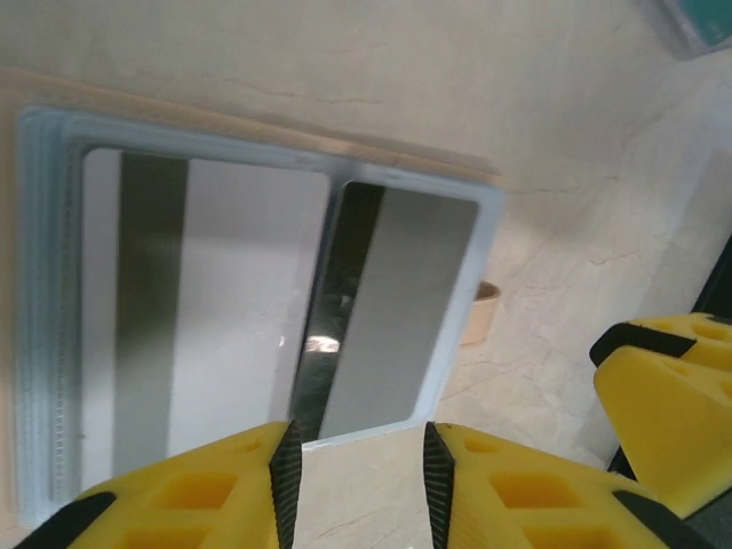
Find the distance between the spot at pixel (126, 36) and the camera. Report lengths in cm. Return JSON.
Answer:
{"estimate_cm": 8.5}
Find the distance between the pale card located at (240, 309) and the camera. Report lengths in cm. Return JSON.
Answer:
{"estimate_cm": 11.2}
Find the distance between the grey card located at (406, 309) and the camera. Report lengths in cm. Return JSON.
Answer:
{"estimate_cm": 15.0}
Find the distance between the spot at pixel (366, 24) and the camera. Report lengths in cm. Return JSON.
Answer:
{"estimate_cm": 11.3}
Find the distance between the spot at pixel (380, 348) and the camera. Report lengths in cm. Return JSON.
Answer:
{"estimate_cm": 15.0}
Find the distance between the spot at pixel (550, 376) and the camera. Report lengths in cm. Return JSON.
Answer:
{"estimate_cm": 28.4}
